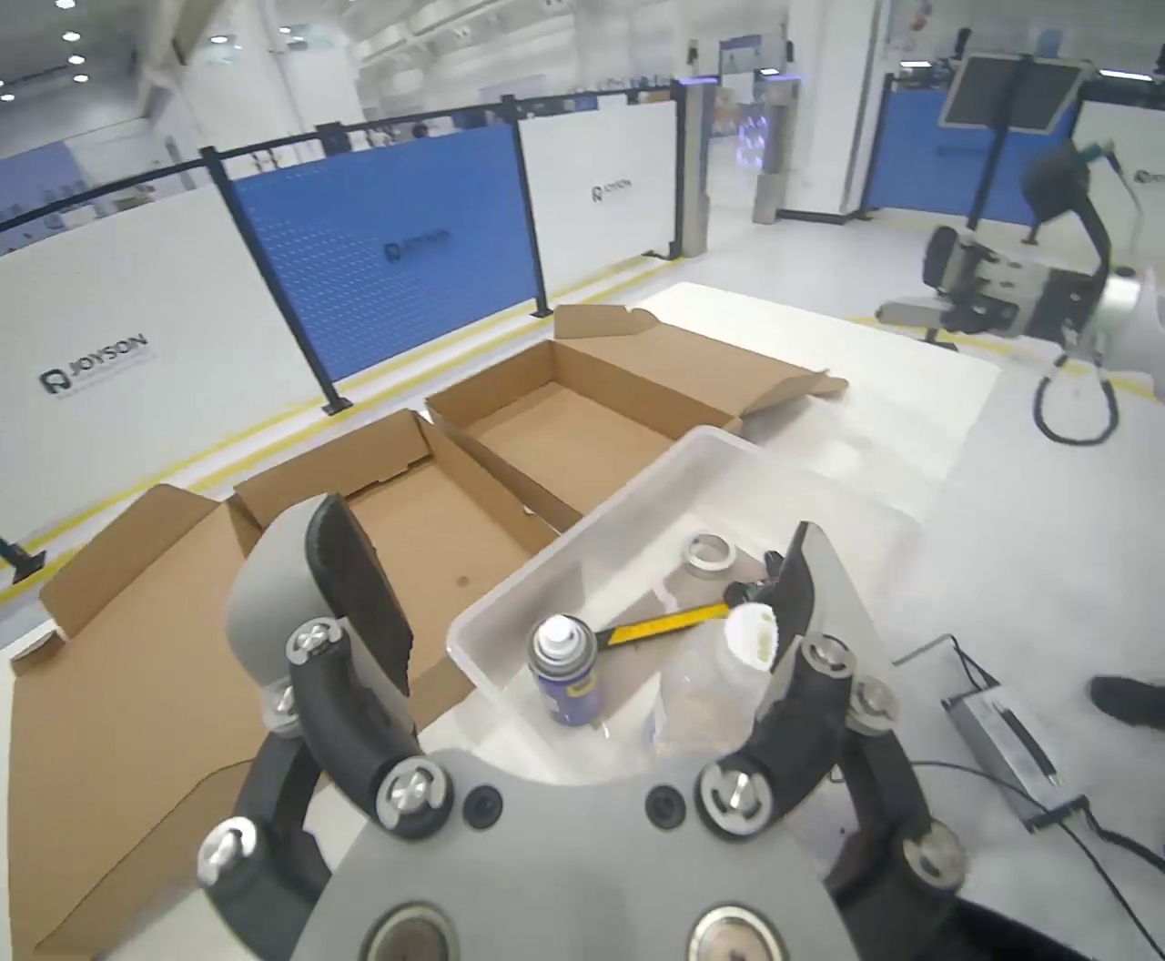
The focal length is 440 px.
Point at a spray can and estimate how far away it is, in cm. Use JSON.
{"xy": [564, 649], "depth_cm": 25.3}
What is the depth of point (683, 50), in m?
3.291
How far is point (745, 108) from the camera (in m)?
3.544
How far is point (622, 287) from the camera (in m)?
2.992
